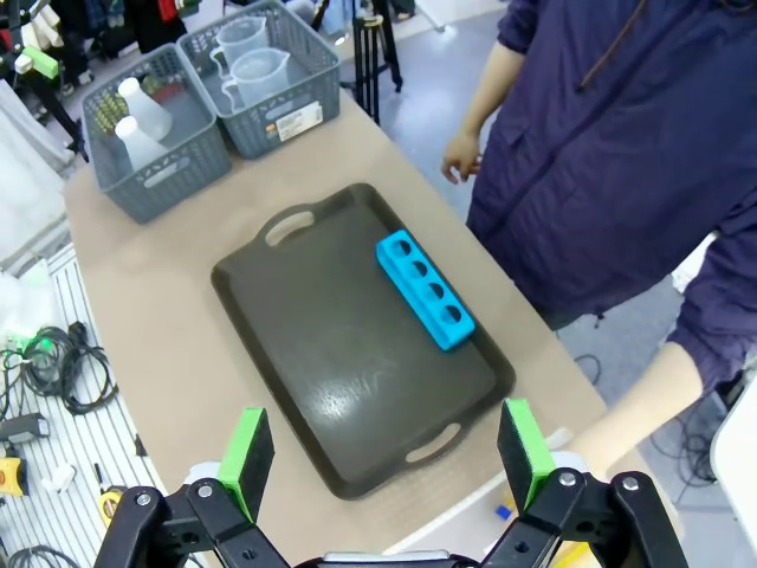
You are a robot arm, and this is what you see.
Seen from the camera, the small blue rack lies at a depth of 0.58 m.
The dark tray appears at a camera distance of 0.57 m.
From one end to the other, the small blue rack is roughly 0.17 m.
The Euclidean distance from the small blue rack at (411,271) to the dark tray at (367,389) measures 0.17 m.
